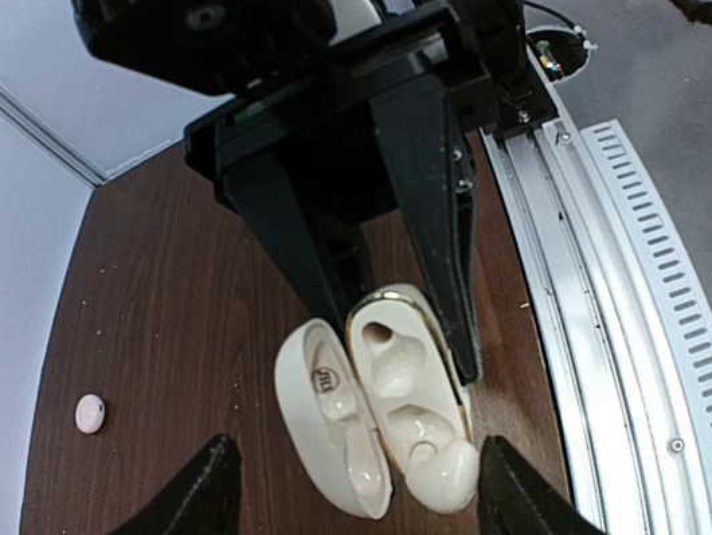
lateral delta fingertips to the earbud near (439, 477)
2 cm right, more or less.

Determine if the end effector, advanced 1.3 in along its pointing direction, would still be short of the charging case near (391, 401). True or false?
False.

